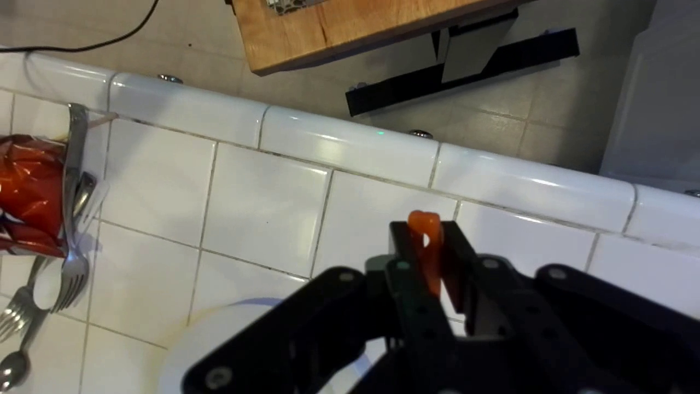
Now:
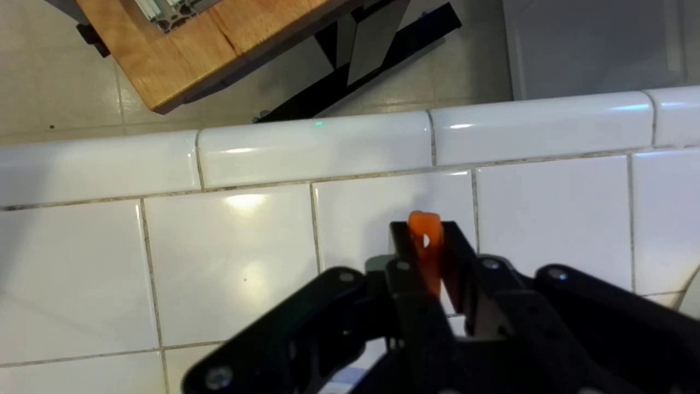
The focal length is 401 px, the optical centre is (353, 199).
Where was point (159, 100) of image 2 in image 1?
[259, 66]
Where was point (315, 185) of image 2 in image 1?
[335, 172]
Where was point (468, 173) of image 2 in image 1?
[454, 202]
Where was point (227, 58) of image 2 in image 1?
[319, 47]
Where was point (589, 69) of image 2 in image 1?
[686, 140]
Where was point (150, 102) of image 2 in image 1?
[253, 65]
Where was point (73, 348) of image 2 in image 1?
[147, 226]
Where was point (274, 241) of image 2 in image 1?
[294, 202]
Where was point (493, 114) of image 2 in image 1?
[491, 163]
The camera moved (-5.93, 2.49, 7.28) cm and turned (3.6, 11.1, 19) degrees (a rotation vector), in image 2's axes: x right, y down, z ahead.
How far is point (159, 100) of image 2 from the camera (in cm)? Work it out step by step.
Match in image 1: (259, 66)
Lens distortion: small
Corrected for the turn = (259, 66) rotated by (-3.6, -11.1, -19) degrees = (138, 137)
Parallax in y = 137 - 100 = 37 px
Pixels from centre = 137 - 199 = -62 px
Depth = (focal length * move down - pixels from centre * move ahead) / parallax = (401 * 2.49 - (-62) * 7.28) / 37 = (998.49 - (-451.36)) / 37 = 1449.85 / 37 = 39.2 cm
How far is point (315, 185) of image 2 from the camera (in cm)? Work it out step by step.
Match in image 1: (335, 172)
Lens distortion: small
Corrected for the turn = (335, 172) rotated by (-3.6, -11.1, -19) degrees = (253, 217)
Parallax in x = 253 - 315 = -62 px
Pixels from centre = 253 - 353 = -100 px
Depth = (focal length * move right - pixels from centre * move ahead) / parallax = (401 * (-5.93) - (-100) * 7.28) / (-62) = (-2377.93 - (-728)) / (-62) = -1649.93 / (-62) = 26.6 cm
